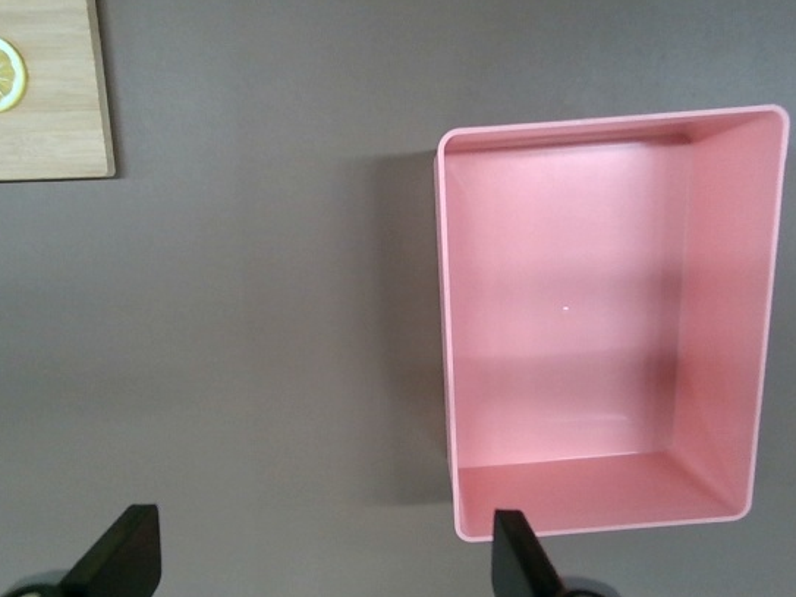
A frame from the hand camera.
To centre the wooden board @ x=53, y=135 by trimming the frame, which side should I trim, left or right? Right.
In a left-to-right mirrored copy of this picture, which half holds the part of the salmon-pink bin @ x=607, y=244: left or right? Left.
